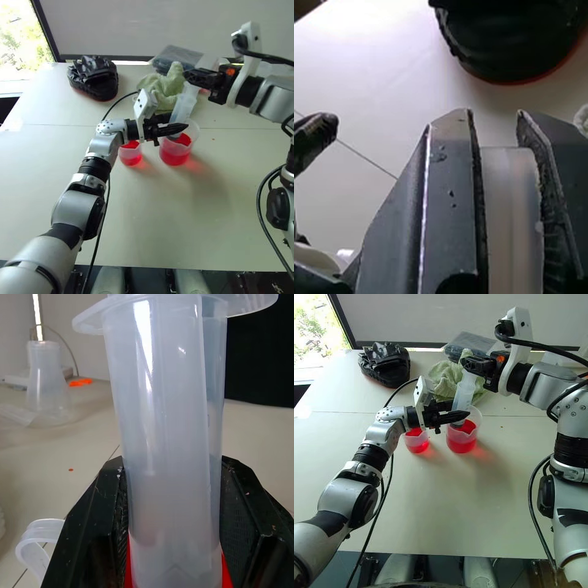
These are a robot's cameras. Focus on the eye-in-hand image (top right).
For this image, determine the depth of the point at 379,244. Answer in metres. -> It's 0.069 metres away.
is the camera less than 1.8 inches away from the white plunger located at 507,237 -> no
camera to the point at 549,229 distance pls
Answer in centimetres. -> 7.5 centimetres or so.
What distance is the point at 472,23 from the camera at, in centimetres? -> Approximately 48.6 centimetres.
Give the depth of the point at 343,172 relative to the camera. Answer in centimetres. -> It's roughly 49.3 centimetres from the lens.
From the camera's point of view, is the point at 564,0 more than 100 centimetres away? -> no
